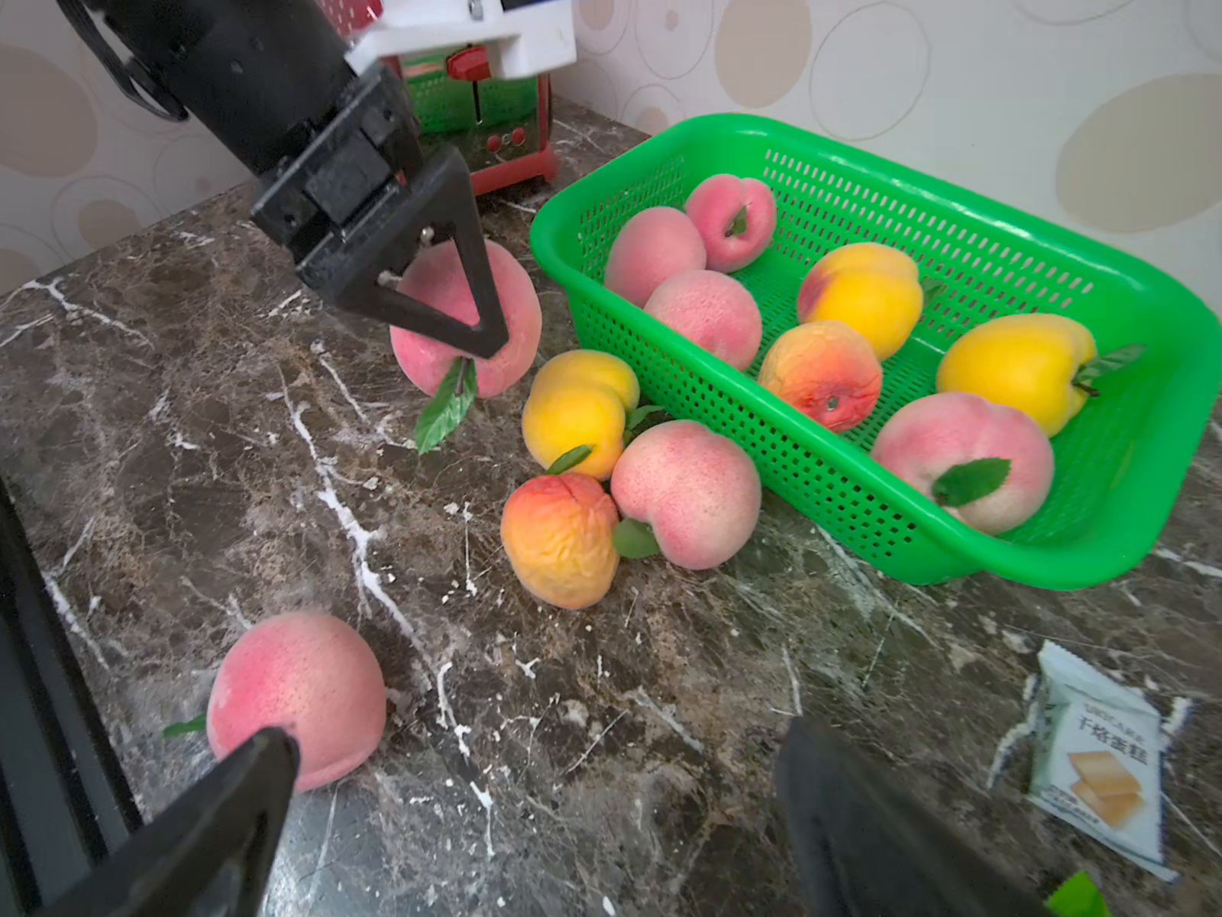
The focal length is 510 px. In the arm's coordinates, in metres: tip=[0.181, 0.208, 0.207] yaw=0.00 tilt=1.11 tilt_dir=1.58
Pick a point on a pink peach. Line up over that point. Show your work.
Pink peach: pixel (658, 246)
Spot straight below the gripper: (552, 822)
Error right in the image ≈ 0.083 m
Error up in the image ≈ 0.332 m
Image right, in the arm's axes = (cos(yaw), sin(yaw)) = (cos(0.00), sin(0.00)) = (1.000, 0.000)
Image up, in the arm's axes = (-sin(yaw), cos(yaw)) = (0.000, 1.000)
Move = error right × image right + error up × image up = 0.083 × (1.000, 0.000) + 0.332 × (0.000, 1.000) = (0.083, 0.332) m
New position = tip + move = (0.181, 0.208) + (0.083, 0.332) = (0.264, 0.540) m
Length of the move = √(0.083² + 0.332²) = 0.342 m
Lined up before the move (within 0.02 m)? 0.342 ≥ 0.02, so no
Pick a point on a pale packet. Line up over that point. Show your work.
Pale packet: pixel (1096, 753)
Spot straight below the gripper: (552, 822)
Error right in the image ≈ 0.267 m
Error up in the image ≈ 0.027 m
Image right, in the arm's axes = (cos(yaw), sin(yaw)) = (cos(0.00), sin(0.00)) = (1.000, 0.000)
Image up, in the arm's axes = (-sin(yaw), cos(yaw)) = (0.000, 1.000)
Move = error right × image right + error up × image up = 0.267 × (1.000, 0.000) + 0.027 × (0.000, 1.000) = (0.267, 0.027) m
New position = tip + move = (0.181, 0.208) + (0.267, 0.027) = (0.448, 0.235) m
Length of the move = √(0.267² + 0.027²) = 0.268 m
Lined up before the move (within 0.02 m)? 0.268 ≥ 0.02, so no
